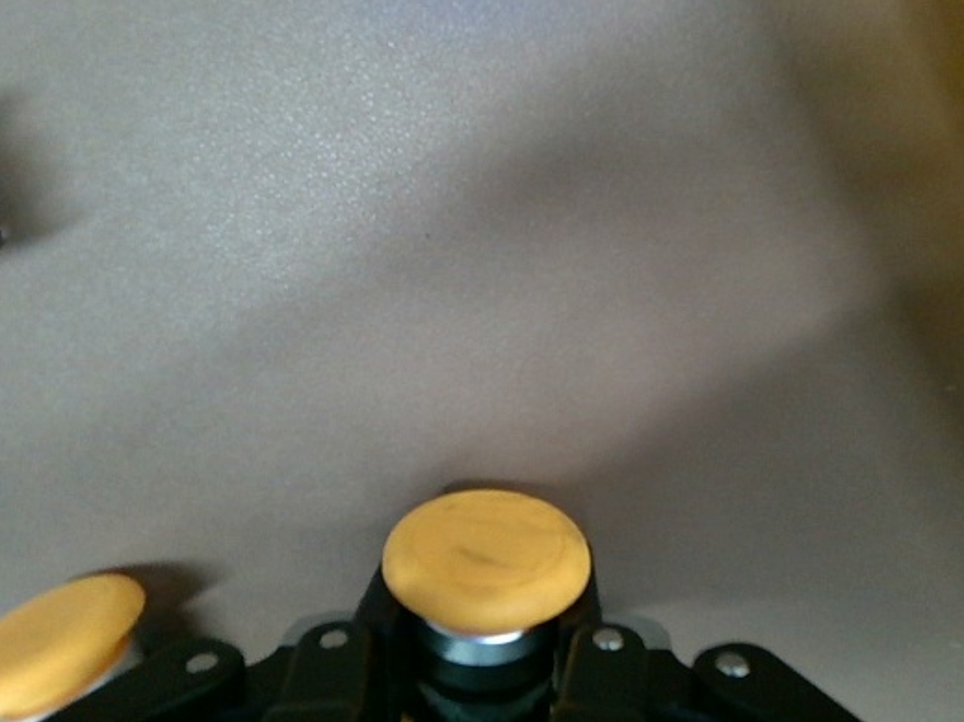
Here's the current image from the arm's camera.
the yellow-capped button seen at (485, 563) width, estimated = 3.9 centimetres
